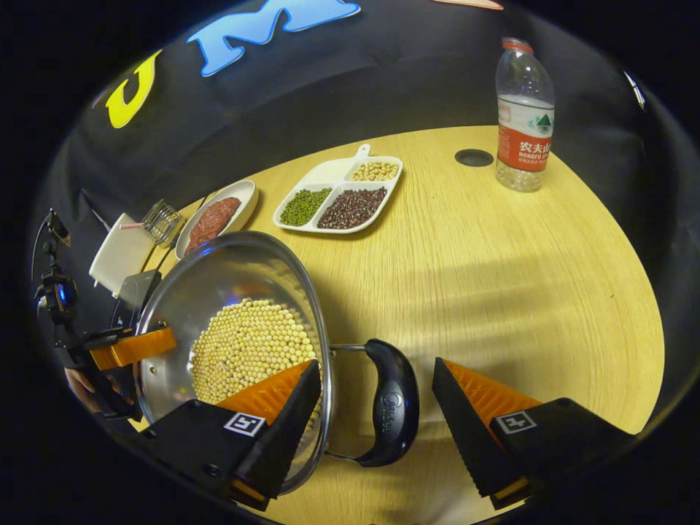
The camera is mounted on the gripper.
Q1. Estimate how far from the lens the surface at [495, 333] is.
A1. That's 5.5 inches.

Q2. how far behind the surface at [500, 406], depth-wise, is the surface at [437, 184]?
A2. Around 7.6 inches deeper.

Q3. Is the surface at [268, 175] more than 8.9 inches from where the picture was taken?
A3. yep

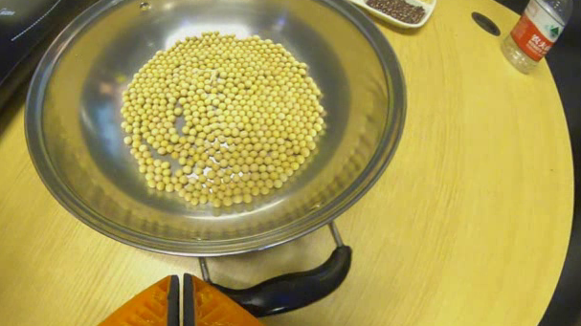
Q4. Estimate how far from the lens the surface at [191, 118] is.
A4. That's 8.9 inches.

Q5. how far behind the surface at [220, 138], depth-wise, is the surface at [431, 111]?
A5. Around 2.4 inches deeper.

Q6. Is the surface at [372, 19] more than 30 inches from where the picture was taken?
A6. nope

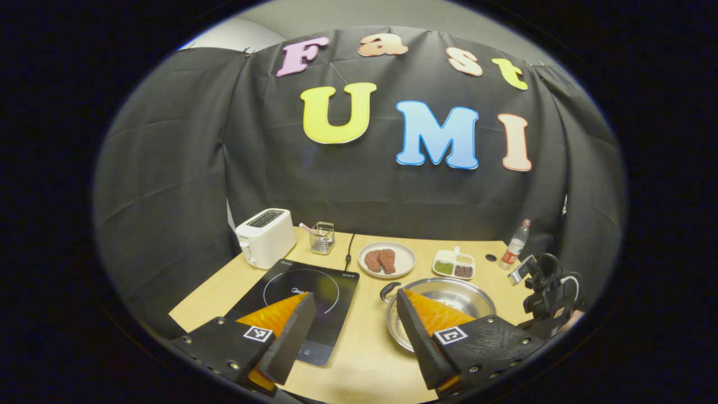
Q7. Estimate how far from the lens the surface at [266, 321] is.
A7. That's 3.4 inches.

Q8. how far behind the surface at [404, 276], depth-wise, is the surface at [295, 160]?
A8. Around 10.0 inches deeper.

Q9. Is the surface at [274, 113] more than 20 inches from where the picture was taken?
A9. yep

